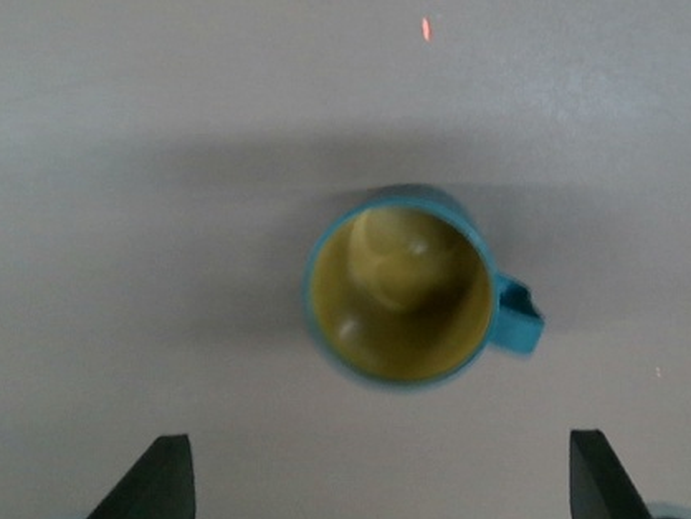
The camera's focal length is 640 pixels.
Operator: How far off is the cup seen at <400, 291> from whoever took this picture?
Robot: 358 mm.
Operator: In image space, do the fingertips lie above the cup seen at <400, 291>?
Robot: No.
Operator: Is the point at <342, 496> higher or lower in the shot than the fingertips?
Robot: Lower.
